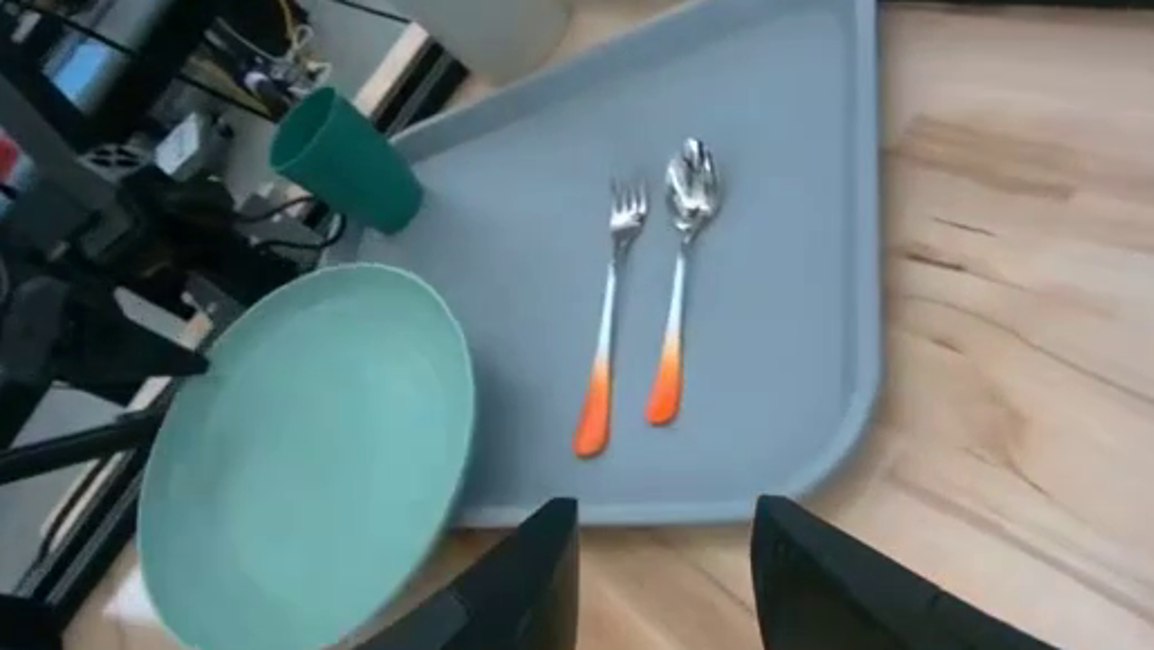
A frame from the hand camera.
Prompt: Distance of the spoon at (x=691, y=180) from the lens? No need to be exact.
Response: Approximately 426 mm.

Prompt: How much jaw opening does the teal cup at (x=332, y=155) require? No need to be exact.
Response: Maybe 68 mm.

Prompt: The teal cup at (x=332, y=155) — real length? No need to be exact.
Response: Approximately 126 mm.

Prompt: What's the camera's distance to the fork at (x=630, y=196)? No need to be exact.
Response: The fork at (x=630, y=196) sits about 472 mm away.

